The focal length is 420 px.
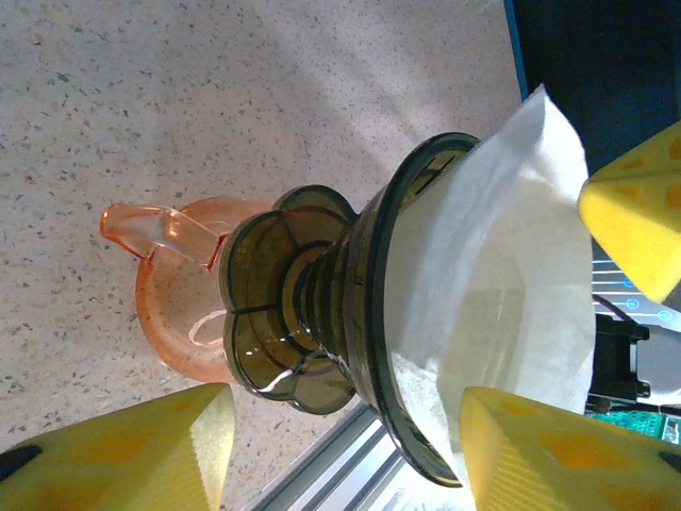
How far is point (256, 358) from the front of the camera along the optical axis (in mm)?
154

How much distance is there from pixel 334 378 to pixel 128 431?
117 millimetres

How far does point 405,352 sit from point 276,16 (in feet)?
0.909

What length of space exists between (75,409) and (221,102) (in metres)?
0.184

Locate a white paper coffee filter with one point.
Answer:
(500, 266)

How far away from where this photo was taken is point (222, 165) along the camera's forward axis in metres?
0.252

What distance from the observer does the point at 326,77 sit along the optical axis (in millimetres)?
318

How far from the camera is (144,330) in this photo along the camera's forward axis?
0.699ft

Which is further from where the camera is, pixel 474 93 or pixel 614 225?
pixel 474 93

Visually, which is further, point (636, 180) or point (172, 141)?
point (172, 141)

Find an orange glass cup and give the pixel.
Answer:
(170, 319)

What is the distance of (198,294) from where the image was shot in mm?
234

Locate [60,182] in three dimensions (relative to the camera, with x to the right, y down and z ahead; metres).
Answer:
(-0.131, -0.034, 0.191)

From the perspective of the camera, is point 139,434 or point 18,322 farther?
point 18,322

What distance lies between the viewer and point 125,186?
0.211 meters

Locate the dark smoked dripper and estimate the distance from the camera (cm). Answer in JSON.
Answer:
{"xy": [319, 298], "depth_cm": 13.9}

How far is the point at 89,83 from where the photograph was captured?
20.2 centimetres

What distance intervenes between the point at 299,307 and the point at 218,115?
0.485ft

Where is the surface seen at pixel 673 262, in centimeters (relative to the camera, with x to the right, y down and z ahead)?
(9.3, 0.2, 11.5)

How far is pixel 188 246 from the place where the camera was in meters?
0.160
